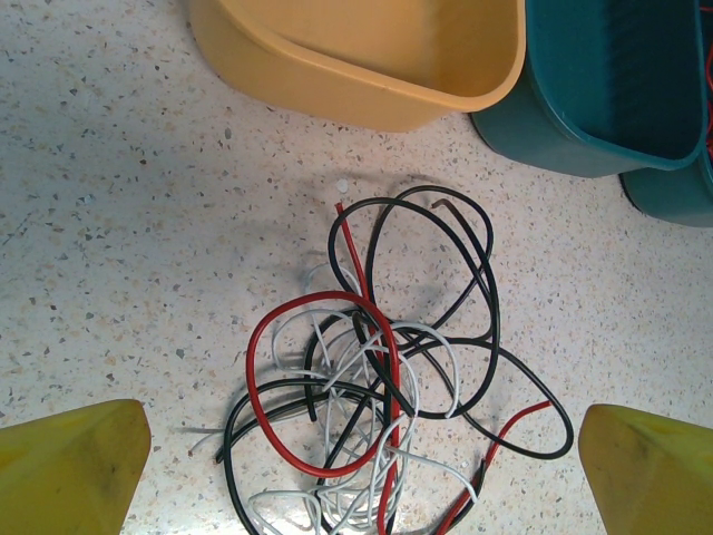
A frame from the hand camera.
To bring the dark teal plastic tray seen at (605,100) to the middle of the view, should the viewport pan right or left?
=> Right.
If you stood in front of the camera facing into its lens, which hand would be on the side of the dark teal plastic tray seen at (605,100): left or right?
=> Left.
